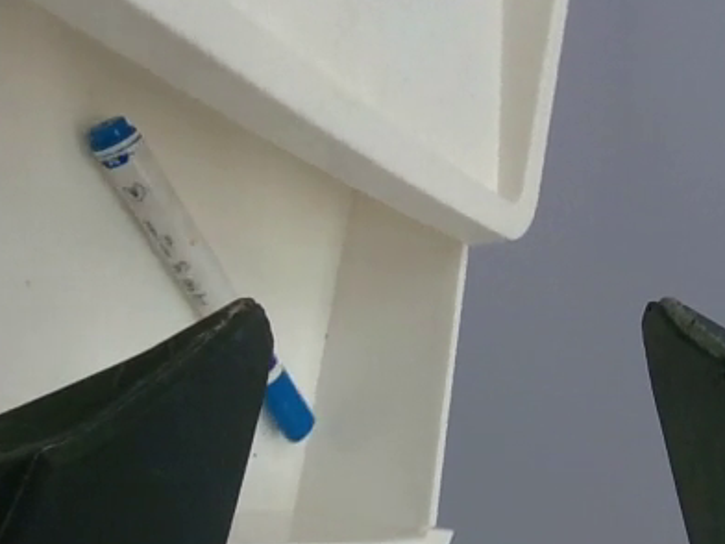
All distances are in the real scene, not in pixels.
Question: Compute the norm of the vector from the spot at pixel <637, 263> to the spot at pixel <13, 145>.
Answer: 31.1 centimeters

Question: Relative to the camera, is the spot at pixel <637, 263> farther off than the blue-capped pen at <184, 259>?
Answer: yes

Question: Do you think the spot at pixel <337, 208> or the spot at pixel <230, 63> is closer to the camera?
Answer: the spot at pixel <230, 63>

